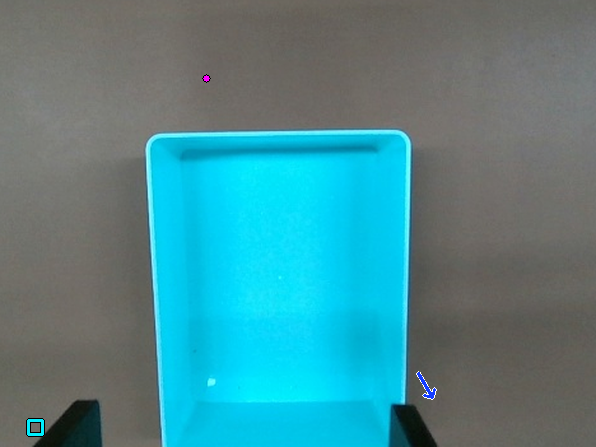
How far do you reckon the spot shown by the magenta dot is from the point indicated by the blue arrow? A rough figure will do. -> 439 mm
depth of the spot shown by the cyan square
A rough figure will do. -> 563 mm
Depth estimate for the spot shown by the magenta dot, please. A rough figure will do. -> 528 mm
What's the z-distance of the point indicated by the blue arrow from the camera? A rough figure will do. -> 568 mm
